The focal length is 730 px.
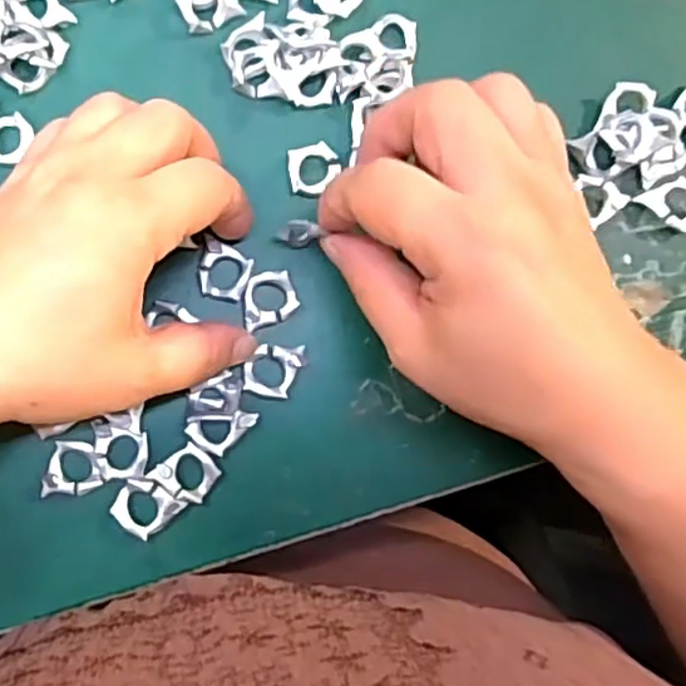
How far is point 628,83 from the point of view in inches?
11.99

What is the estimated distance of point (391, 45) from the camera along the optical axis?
292 millimetres

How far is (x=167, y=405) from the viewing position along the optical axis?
266 mm

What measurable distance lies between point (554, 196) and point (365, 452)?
0.11 m

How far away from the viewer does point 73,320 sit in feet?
0.66

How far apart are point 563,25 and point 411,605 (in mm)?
229

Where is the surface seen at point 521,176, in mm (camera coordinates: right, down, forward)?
(49, -49, 225)

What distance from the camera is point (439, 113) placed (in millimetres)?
225

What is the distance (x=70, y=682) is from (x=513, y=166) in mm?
188

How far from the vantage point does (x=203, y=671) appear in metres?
0.19

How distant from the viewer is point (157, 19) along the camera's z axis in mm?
273

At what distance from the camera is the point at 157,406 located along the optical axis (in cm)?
26.5

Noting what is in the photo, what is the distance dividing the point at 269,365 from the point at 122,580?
0.10 metres

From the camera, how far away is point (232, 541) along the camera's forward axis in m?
0.27

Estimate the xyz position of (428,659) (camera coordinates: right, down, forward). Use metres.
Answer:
(0.019, 0.082, 0.202)

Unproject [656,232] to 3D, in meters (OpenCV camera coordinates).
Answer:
(0.116, -0.044, 0.311)
